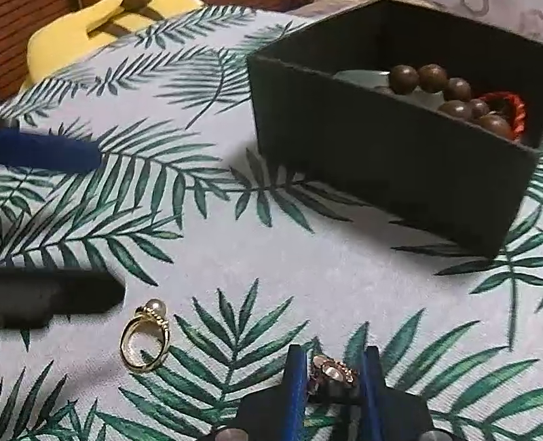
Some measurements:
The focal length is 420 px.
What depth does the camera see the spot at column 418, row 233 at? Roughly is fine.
approx. 17 cm

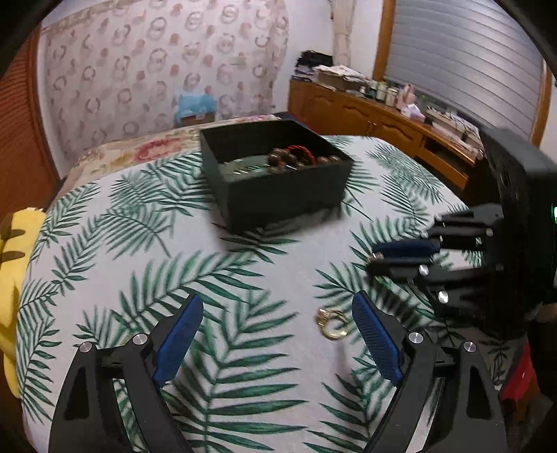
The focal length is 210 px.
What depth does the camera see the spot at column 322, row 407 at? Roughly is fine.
approx. 10 cm

